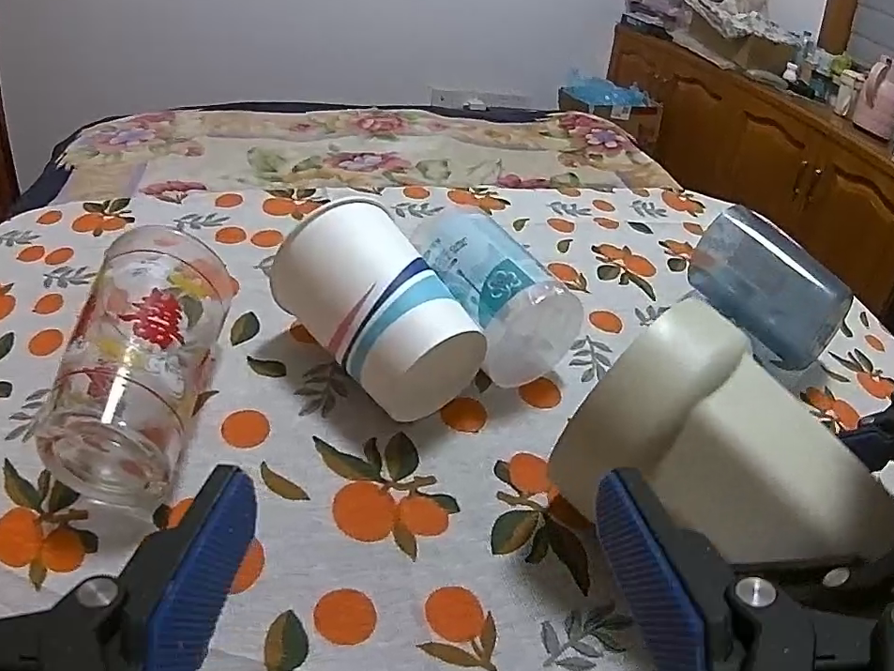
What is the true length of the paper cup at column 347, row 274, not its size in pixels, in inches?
I'd say 4.0 inches.
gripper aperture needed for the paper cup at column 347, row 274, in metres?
0.054 metres wide.
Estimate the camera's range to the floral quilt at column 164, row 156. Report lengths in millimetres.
Roughly 1027 millimetres from the viewpoint.
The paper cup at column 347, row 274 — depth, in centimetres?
Its depth is about 23.4 centimetres.
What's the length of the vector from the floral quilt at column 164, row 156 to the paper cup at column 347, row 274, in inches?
I get 38.8 inches.
